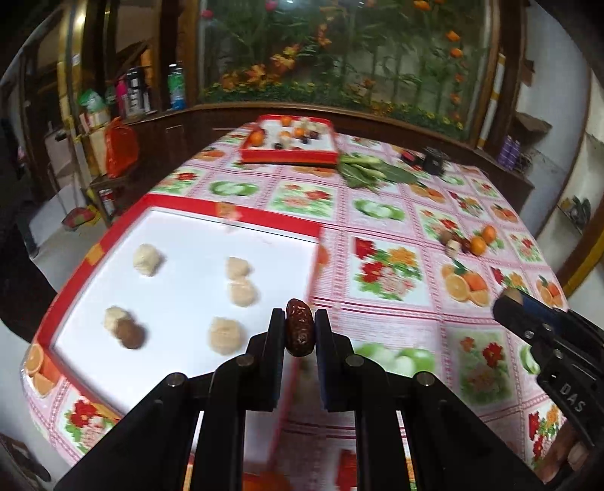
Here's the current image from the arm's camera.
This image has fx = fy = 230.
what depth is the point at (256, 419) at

142 millimetres

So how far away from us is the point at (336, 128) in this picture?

1130 millimetres

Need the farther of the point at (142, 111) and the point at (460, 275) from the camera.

The point at (142, 111)

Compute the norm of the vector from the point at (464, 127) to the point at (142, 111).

2116 millimetres

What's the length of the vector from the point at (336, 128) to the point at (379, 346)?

1224 millimetres

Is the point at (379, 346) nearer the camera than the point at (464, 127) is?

Yes

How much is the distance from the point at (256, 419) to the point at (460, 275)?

302 millimetres

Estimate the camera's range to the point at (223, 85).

1065 millimetres

